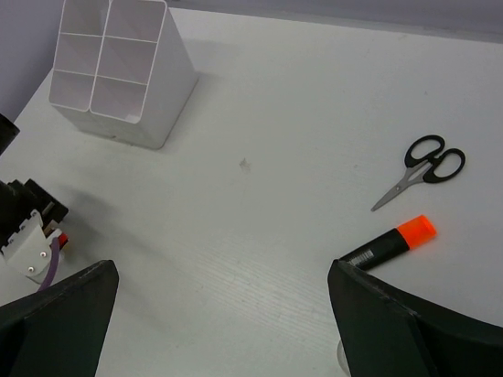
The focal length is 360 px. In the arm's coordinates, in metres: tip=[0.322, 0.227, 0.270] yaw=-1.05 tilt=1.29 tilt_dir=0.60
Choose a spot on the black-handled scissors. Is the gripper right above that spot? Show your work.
Black-handled scissors: pixel (415, 164)
Spot straight below the gripper: (297, 338)
Gap right in the picture: about 0.152 m
Gap up in the picture: about 0.185 m
Picture right, in the arm's axes = (cos(yaw), sin(yaw)) = (cos(-1.05), sin(-1.05)) = (0.498, -0.867)
Picture up, in the arm's axes = (-sin(yaw), cos(yaw)) = (0.867, 0.498)
Move = gap right * picture right + gap up * picture up = 0.152 * (0.498, -0.867) + 0.185 * (0.867, 0.498) = (0.236, -0.040) m
New position = tip + move = (0.322, 0.227) + (0.236, -0.040) = (0.558, 0.187) m
Length of the move = sqrt(0.236^2 + (-0.040)^2) = 0.239 m
Lined up (within 0.02 m)? 0.239 >= 0.02, so no
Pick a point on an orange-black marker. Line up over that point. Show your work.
Orange-black marker: pixel (415, 232)
Spot straight below the gripper: (297, 338)
Gap right in the picture: about 0.132 m
Gap up in the picture: about 0.098 m
Picture right, in the arm's axes = (cos(yaw), sin(yaw)) = (cos(-1.05), sin(-1.05)) = (0.498, -0.867)
Picture up, in the arm's axes = (-sin(yaw), cos(yaw)) = (0.867, 0.498)
Move = gap right * picture right + gap up * picture up = 0.132 * (0.498, -0.867) + 0.098 * (0.867, 0.498) = (0.151, -0.066) m
New position = tip + move = (0.322, 0.227) + (0.151, -0.066) = (0.473, 0.161) m
Length of the move = sqrt(0.151^2 + (-0.066)^2) = 0.165 m
Lined up before moving (within 0.02 m)? 0.165 >= 0.02, so no
